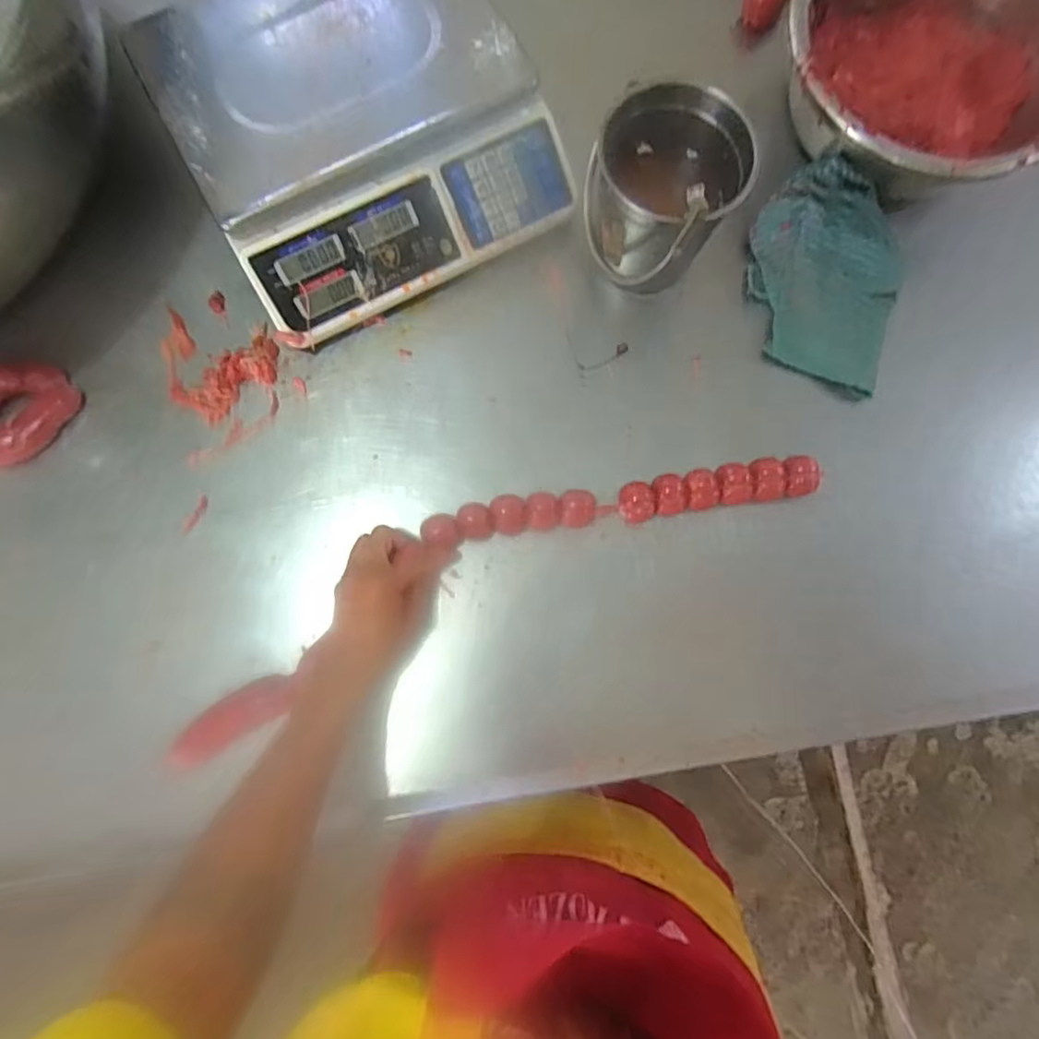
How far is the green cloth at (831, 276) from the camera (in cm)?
59.0
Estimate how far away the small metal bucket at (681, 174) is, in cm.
54.4
